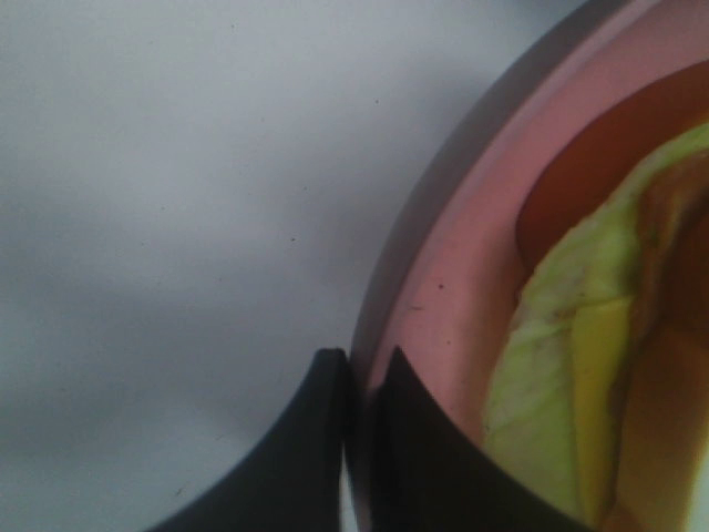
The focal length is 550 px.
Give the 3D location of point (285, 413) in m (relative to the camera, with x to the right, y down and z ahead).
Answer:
(-0.011, 0.027, 0.089)

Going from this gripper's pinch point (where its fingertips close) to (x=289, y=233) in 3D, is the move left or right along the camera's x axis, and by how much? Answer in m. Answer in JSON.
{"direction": "left", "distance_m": 0.027}

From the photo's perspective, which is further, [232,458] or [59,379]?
[232,458]

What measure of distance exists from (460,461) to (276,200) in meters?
0.163

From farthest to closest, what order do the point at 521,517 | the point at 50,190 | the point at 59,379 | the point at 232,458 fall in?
the point at 232,458 > the point at 59,379 > the point at 50,190 > the point at 521,517

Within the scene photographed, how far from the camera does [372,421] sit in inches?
3.82

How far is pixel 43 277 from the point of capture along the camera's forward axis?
7.61 inches

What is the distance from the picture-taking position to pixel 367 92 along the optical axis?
229 mm

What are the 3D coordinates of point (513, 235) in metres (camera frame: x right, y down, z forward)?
(0.033, -0.002, 0.116)

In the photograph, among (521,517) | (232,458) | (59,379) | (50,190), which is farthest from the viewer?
(232,458)

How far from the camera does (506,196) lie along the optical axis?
4.36 inches

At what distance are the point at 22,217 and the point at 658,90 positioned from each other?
0.610 feet

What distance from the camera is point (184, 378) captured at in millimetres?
230

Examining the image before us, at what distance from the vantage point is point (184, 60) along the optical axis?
19.3 centimetres

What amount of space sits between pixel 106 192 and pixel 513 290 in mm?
143

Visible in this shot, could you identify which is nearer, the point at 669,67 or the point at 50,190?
the point at 669,67

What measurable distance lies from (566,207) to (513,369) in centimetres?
3.8

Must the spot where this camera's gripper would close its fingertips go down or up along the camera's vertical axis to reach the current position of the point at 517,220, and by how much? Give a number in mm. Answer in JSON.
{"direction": "up", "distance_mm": 37}

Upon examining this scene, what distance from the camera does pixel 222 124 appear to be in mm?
205

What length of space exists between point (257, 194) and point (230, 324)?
0.056 meters

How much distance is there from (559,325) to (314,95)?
5.49 inches

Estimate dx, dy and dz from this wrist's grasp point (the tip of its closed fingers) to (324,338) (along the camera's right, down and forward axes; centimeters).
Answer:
(-1.4, 1.2, 13.7)

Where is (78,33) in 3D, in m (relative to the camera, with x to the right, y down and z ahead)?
(-0.087, -0.067, 0.177)

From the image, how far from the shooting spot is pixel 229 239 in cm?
22.0

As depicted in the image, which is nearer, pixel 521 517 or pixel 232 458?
pixel 521 517

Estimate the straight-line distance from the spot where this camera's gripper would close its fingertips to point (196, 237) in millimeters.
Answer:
116

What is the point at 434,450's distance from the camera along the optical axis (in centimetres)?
7.8
